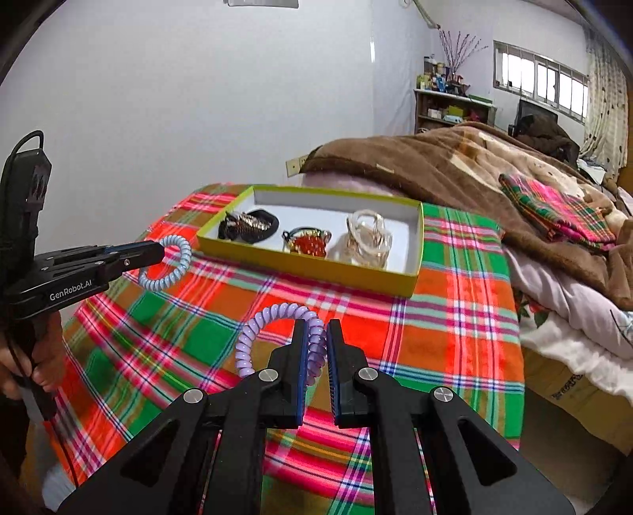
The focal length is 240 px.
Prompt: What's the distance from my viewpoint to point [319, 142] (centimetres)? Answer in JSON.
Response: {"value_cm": 126.0}

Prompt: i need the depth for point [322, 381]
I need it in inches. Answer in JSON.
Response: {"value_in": 7.1}

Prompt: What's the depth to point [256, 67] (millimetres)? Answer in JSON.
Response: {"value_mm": 787}

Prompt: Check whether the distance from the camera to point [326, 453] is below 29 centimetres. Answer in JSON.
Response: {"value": true}

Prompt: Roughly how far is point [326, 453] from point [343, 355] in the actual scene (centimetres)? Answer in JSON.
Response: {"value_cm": 11.1}

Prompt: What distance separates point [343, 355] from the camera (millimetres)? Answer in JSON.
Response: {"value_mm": 87}

